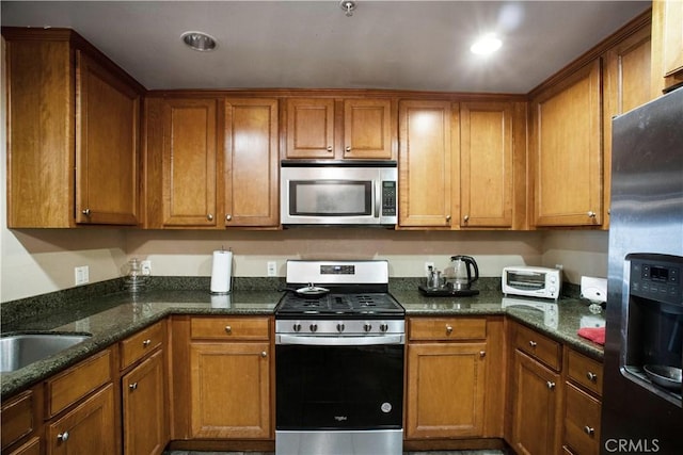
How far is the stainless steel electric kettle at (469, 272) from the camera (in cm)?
245.8
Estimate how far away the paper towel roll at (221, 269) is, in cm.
238.7
